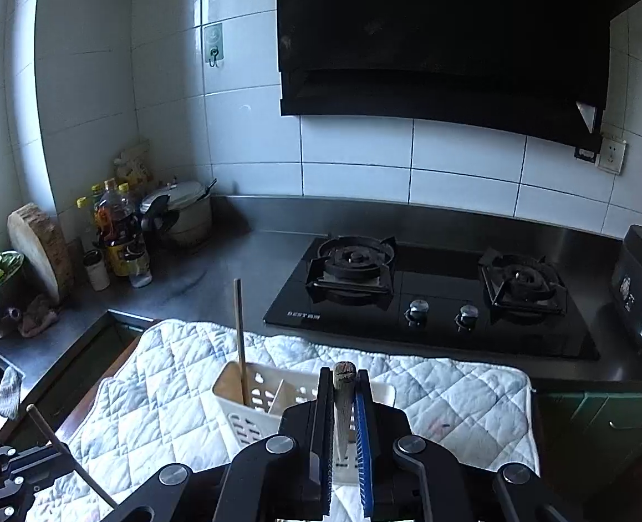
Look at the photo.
**Question:** How far away from the viewer does the point at x=385, y=363 sit? In cm, please. Answer in a sentence.
**Answer:** Looking through the camera, the point at x=385, y=363 is about 55.3 cm away.

**Question:** Please report the distance between the lens and the point at x=433, y=35. In cm, please. Answer in a sentence.
**Answer:** From the look of it, the point at x=433, y=35 is 67.1 cm from the camera.

**Question:** What is the distance between the camera and the point at x=254, y=10? In cm, please. Answer in a sentence.
**Answer:** The point at x=254, y=10 lies at roughly 81.6 cm from the camera.

**Question:** Depth reading at the point at x=100, y=360? In cm, please. Answer in a sentence.
**Answer:** The distance from the camera to the point at x=100, y=360 comes out to 73.2 cm.

**Question:** From where the camera sits, does the point at x=544, y=319 lie nearer than the point at x=87, y=283?
**Answer:** yes

**Question:** Less than 130 cm between the lens and the point at x=472, y=116?
**Answer:** yes

